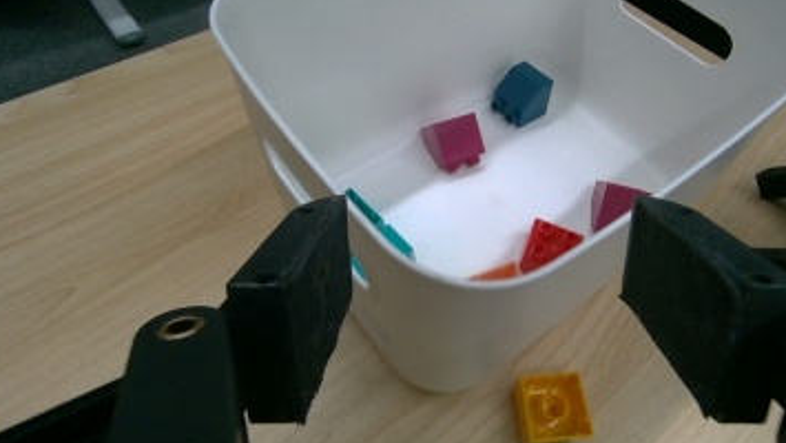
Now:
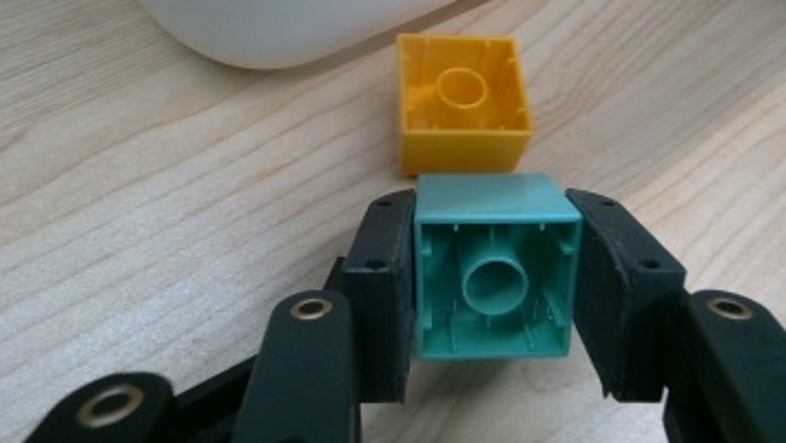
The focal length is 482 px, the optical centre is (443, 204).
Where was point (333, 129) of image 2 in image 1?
[482, 416]
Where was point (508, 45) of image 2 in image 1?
[575, 376]
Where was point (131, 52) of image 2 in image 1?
[371, 372]
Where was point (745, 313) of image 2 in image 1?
on the gripper
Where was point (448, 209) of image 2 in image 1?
out of view
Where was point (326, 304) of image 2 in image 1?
on the gripper
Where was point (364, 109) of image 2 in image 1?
[496, 401]
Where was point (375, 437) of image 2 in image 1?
out of view
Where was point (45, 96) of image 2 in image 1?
[335, 406]
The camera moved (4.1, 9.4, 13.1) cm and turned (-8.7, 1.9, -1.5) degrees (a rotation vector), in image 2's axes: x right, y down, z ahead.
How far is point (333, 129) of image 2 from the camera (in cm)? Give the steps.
In image 1: (482, 416)
Lens distortion: small
Corrected for the turn = (482, 416) rotated by (8.7, -1.9, 1.5) degrees = (460, 334)
Shift in y = 334 - 129 = 205 px
Pixels from centre = 334 - 204 = 130 px
Depth = (focal length × move down - pixels from centre × move ahead) / shift = (482 × 9.4 - 130 × 13.1) / 205 = (4530.8 - 1703) / 205 = 2827.8 / 205 = 13.8 cm
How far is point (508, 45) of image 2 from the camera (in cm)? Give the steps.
In image 1: (575, 376)
Lens distortion: small
Corrected for the turn = (575, 376) rotated by (8.7, -1.9, 1.5) degrees = (550, 299)
Shift in y = 299 - 45 = 254 px
Pixels from centre = 299 - 204 = 95 px
Depth = (focal length × move down - pixels from centre × move ahead) / shift = (482 × 9.4 - 95 × 13.1) / 254 = (4530.8 - 1244.5) / 254 = 3286.3 / 254 = 12.9 cm
